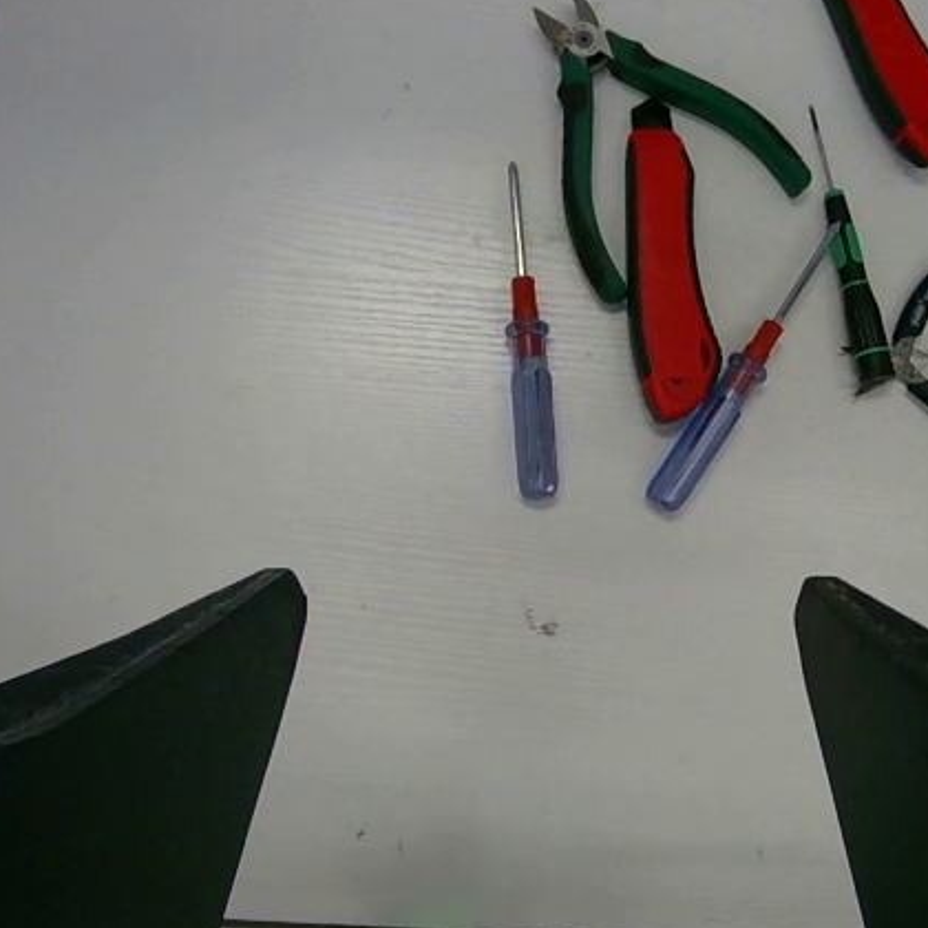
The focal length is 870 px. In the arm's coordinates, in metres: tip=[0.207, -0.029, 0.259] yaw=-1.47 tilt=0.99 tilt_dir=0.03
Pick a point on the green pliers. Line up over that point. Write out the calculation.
Green pliers: at (697, 91)
Going straight down, the gripper lands at: (513, 586)
Offset right in the image: about 0.084 m
Offset up in the image: about 0.235 m
Image right, in the arm's axes = (cos(yaw), sin(yaw)) = (cos(-1.47), sin(-1.47)) = (0.101, -0.995)
Image up, in the arm's axes = (-sin(yaw), cos(yaw)) = (0.995, 0.101)
Move = offset right * image right + offset up * image up = 0.084 * (0.101, -0.995) + 0.235 * (0.995, 0.101) = (0.242, -0.060) m
Goal = tip + move = (0.207, -0.029) + (0.242, -0.060) = (0.449, -0.089) m
Length of the move = sqrt(0.242^2 + (-0.060)^2) = 0.249 m
Lined up to begin with (within 0.02 m)? 0.249 >= 0.02, so no
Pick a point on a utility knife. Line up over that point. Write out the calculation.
Utility knife: at (661, 259)
Going straight down, the gripper lands at: (513, 586)
Offset right in the image: about 0.065 m
Offset up in the image: about 0.149 m
Image right, in the arm's axes = (cos(yaw), sin(yaw)) = (cos(-1.47), sin(-1.47)) = (0.101, -0.995)
Image up, in the arm's axes = (-sin(yaw), cos(yaw)) = (0.995, 0.101)
Move = offset right * image right + offset up * image up = 0.065 * (0.101, -0.995) + 0.149 * (0.995, 0.101) = (0.155, -0.050) m
Goal = tip + move = (0.207, -0.029) + (0.155, -0.050) = (0.362, -0.079) m
Length of the move = sqrt(0.155^2 + (-0.050)^2) = 0.163 m
Lined up to begin with (within 0.02 m)? 0.163 >= 0.02, so no
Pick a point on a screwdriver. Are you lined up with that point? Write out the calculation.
Screwdriver: at (533, 403)
Going straight down, the gripper lands at: (513, 586)
Offset right in the image: about 0.008 m
Offset up in the image: about 0.083 m
Image right, in the arm's axes = (cos(yaw), sin(yaw)) = (cos(-1.47), sin(-1.47)) = (0.101, -0.995)
Image up, in the arm's axes = (-sin(yaw), cos(yaw)) = (0.995, 0.101)
Move = offset right * image right + offset up * image up = 0.008 * (0.101, -0.995) + 0.083 * (0.995, 0.101) = (0.083, 0.000) m
Goal = tip + move = (0.207, -0.029) + (0.083, 0.000) = (0.290, -0.029) m
Length of the move = sqrt(0.083^2 + 0.000^2) = 0.083 m
Lined up (within 0.02 m)? 0.083 >= 0.02, so no
